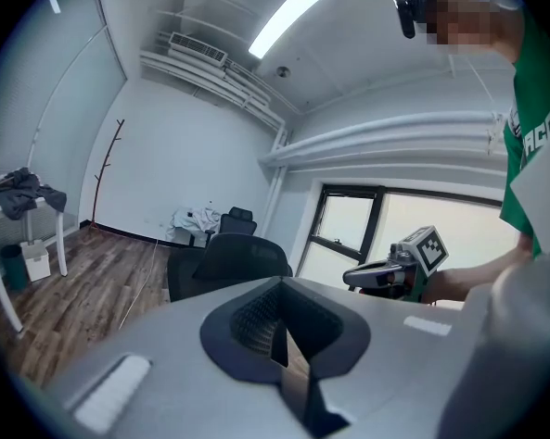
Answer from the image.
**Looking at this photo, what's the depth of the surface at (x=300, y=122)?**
2.4 metres

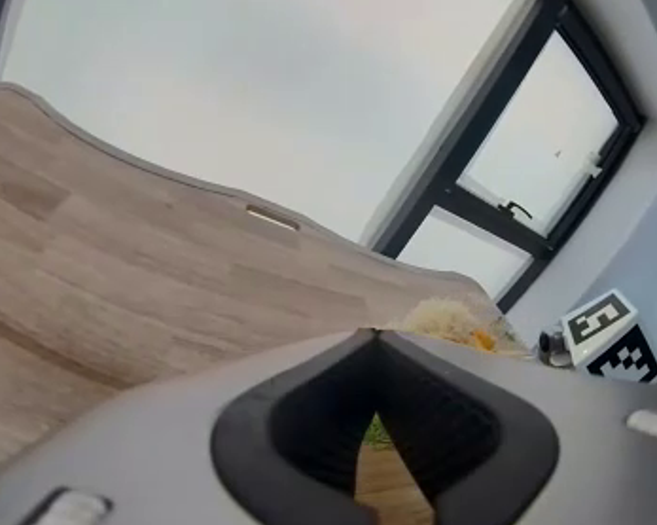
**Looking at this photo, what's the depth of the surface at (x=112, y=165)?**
0.4 metres

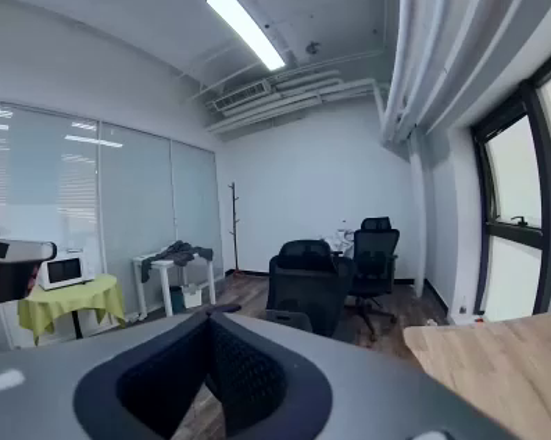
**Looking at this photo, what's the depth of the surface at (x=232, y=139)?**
3.7 metres

